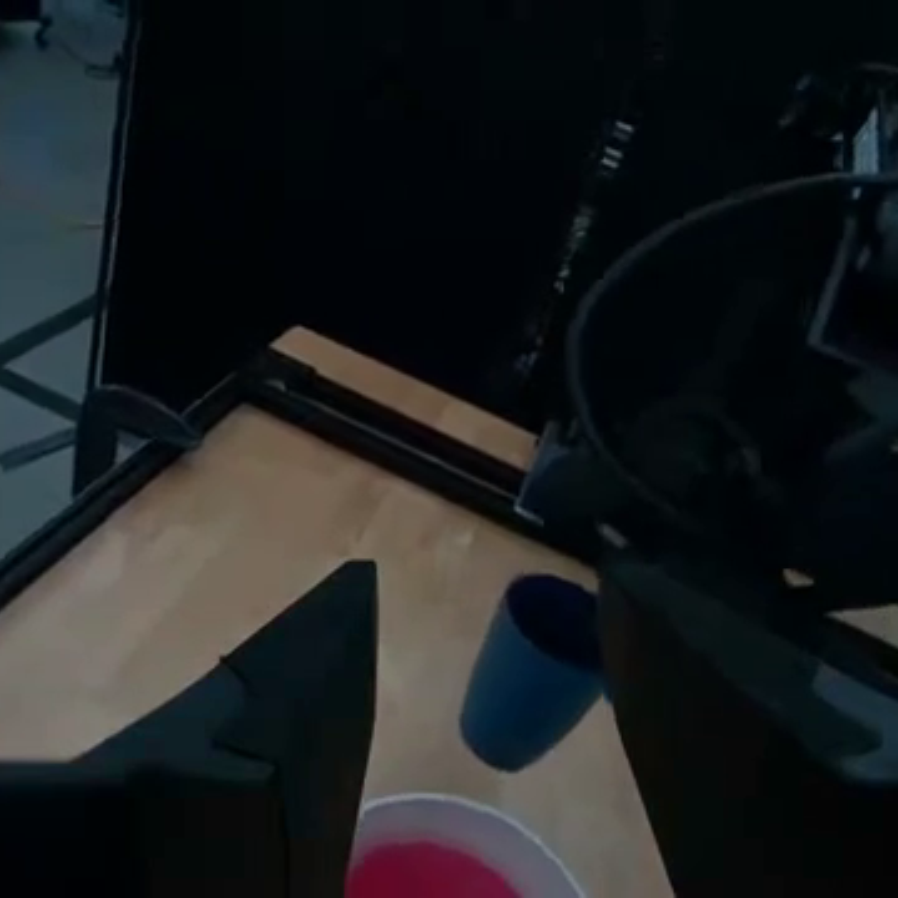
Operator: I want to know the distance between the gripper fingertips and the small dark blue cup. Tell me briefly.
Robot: About 351 millimeters from the small dark blue cup.
